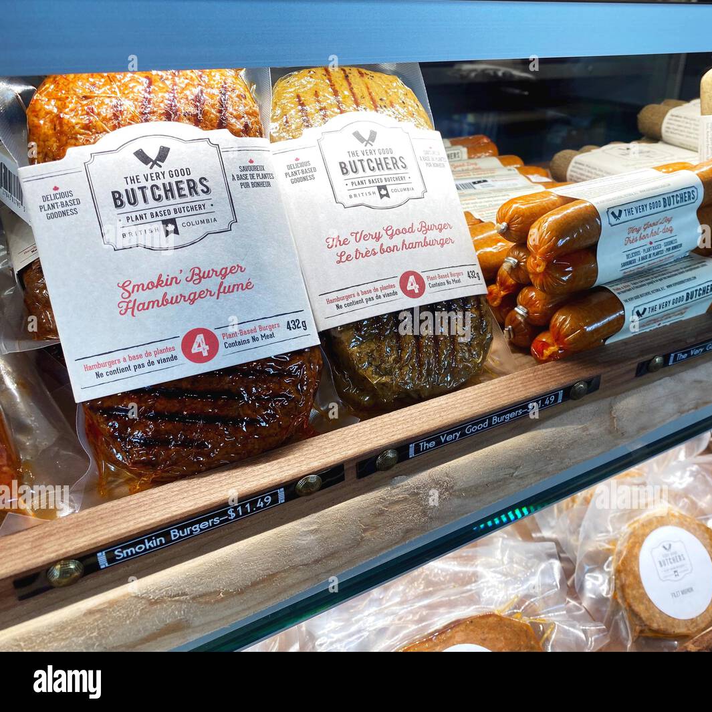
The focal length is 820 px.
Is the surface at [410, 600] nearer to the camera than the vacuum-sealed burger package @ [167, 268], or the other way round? The vacuum-sealed burger package @ [167, 268].
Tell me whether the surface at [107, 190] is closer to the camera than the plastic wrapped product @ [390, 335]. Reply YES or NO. YES.
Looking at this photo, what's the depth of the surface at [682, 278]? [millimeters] 500 millimeters.
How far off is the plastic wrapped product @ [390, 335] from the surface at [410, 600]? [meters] 0.249 meters.
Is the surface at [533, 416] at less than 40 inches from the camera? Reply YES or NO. YES.
